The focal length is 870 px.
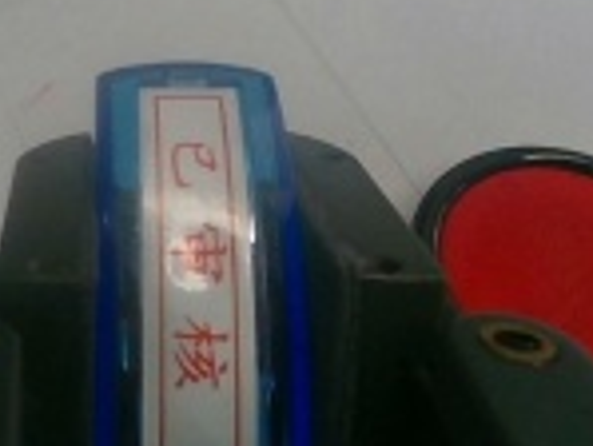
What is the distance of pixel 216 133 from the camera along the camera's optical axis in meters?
0.09

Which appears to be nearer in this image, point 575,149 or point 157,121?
point 157,121

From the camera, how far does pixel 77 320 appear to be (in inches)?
2.86

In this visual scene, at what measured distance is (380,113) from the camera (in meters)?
0.26

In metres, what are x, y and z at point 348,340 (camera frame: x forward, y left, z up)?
(0.077, -0.004, -0.010)

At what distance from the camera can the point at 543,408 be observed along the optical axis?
6.8 cm

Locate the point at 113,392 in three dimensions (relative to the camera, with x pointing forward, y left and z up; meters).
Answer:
(0.079, 0.017, -0.015)

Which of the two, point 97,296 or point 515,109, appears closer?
point 97,296

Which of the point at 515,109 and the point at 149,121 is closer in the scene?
the point at 149,121

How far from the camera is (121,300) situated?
0.08 m

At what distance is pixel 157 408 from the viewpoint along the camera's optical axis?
7.9 centimetres

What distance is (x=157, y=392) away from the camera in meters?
0.08

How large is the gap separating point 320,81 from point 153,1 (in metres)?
0.06

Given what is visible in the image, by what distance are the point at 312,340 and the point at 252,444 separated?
1.1 centimetres

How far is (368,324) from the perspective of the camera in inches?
3.01

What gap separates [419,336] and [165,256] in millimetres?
24

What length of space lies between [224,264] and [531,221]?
0.16 metres

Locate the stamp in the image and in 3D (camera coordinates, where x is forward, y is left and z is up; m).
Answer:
(197, 340), at (0.079, 0.009, -0.011)
